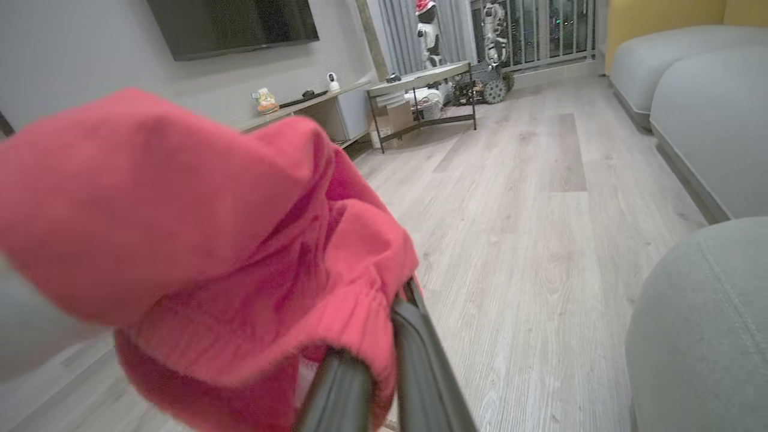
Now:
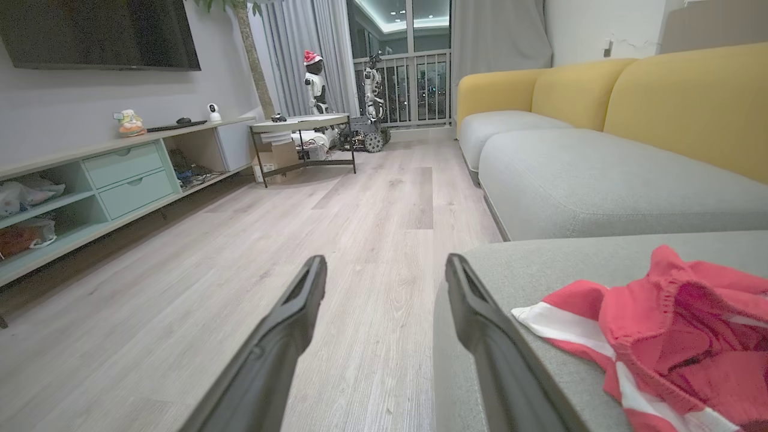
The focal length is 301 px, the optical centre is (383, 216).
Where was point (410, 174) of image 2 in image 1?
[544, 124]
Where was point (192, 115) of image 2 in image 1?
[314, 87]
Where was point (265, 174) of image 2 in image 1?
[382, 139]
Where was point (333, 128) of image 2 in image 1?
[447, 82]
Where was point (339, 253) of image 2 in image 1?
[469, 221]
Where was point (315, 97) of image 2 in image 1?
[429, 49]
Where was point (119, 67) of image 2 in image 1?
[252, 48]
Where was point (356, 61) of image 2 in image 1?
[473, 0]
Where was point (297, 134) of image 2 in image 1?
[411, 93]
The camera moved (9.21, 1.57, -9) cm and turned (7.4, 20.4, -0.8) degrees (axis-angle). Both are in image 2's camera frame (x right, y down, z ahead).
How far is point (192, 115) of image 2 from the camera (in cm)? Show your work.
In image 1: (314, 87)
Lens distortion: small
Without the rotation = (314, 87) rotated by (-7.4, -20.4, 0.8) degrees = (194, 113)
Parallax in x = 194 − 192 = 2 px, too small to triangulate
Depth ≈ 229.9 cm
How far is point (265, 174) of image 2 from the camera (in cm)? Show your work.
In image 1: (382, 139)
Lens distortion: small
Without the rotation = (382, 139) rotated by (-7.4, -20.4, 0.8) degrees = (272, 175)
Parallax in x = 272 − 265 = 7 px, too small to triangulate
Depth ≈ 232.4 cm
